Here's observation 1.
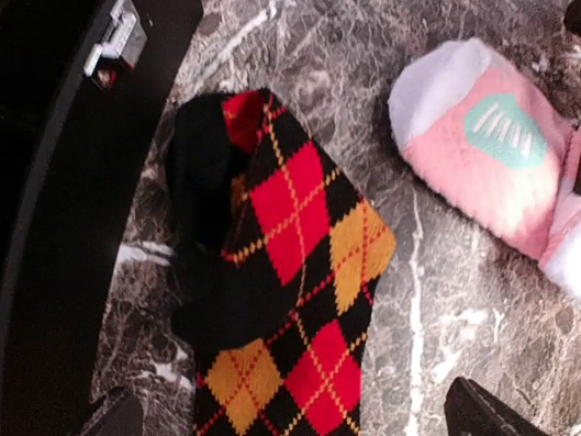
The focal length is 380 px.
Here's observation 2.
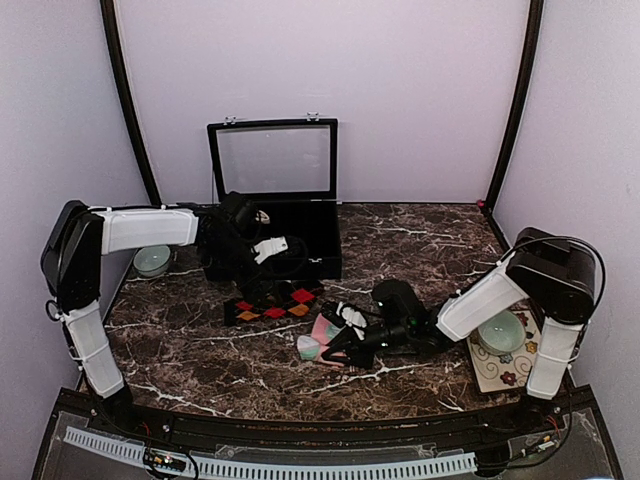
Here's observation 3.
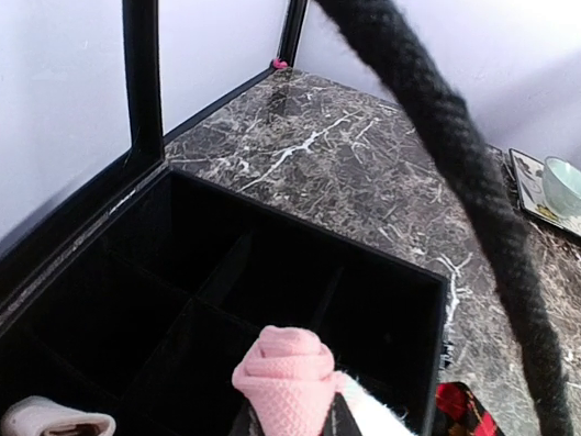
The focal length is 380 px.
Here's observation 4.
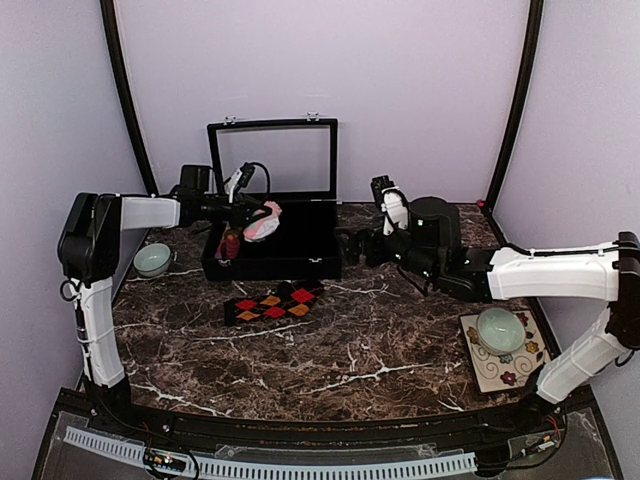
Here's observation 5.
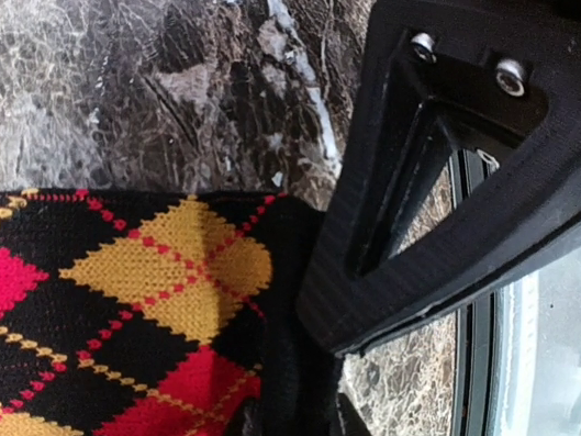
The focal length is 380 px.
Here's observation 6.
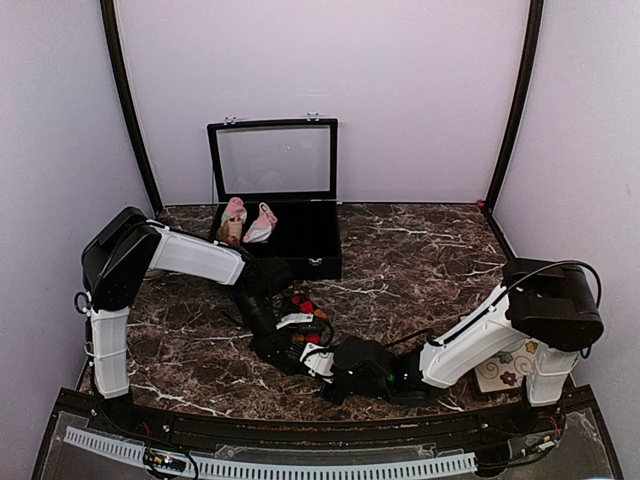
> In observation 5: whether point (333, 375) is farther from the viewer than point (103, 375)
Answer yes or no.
Yes
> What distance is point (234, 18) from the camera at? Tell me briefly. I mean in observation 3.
20.1 in from the camera.
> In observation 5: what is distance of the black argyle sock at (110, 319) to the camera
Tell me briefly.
Roughly 2.8 in from the viewpoint.
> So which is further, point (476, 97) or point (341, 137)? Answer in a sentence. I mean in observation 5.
Point (341, 137) sits farther back.
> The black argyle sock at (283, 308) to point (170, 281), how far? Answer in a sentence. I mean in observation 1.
They're about 2.3 in apart.
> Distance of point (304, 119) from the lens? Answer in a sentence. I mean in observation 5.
It's 4.5 in away.
